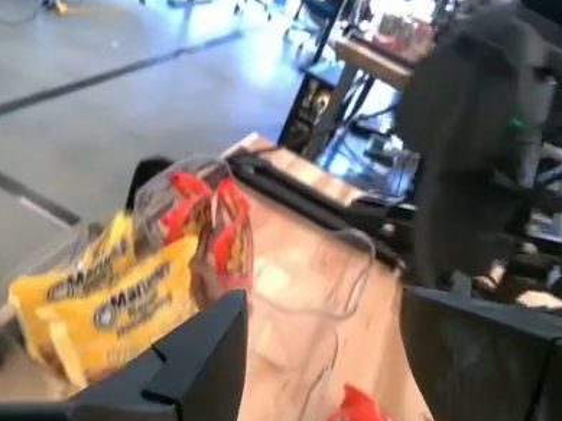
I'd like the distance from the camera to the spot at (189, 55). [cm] 352
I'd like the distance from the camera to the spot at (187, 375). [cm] 6
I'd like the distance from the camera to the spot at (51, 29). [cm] 296
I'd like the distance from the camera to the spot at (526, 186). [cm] 25
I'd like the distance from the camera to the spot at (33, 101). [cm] 222
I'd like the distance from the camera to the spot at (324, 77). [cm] 264
